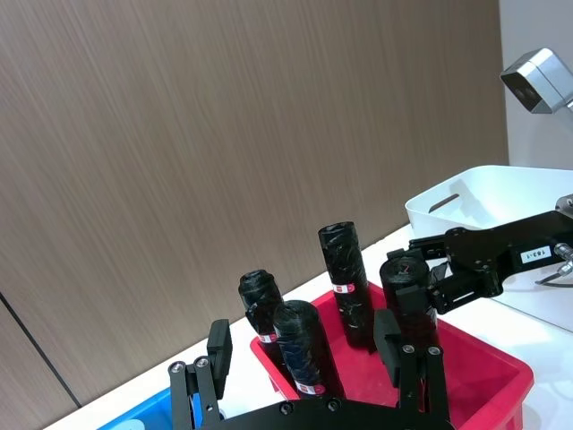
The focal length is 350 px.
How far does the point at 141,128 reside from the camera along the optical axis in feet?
1.595

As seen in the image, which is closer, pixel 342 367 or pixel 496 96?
pixel 342 367

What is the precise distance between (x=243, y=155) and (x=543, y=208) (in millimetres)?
481

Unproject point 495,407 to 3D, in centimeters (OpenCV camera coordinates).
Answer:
(16.1, 15.3, 27.1)

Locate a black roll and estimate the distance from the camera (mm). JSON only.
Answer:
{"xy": [300, 344], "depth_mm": 291}

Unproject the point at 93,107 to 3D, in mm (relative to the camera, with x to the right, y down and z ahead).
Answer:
(-254, -134, 457)

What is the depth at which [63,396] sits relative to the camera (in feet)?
1.645

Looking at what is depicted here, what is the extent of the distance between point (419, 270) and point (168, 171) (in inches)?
14.59

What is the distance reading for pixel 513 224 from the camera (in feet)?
0.986

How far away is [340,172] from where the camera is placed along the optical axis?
0.644 metres

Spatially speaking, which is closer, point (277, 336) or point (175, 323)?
point (277, 336)

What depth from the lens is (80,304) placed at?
491mm

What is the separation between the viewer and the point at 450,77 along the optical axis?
719mm

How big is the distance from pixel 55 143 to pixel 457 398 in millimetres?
552

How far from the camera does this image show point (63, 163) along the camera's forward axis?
17.83 inches

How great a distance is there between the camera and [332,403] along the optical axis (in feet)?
0.396

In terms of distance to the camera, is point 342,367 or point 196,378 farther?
point 342,367

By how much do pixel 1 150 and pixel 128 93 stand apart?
16.5cm
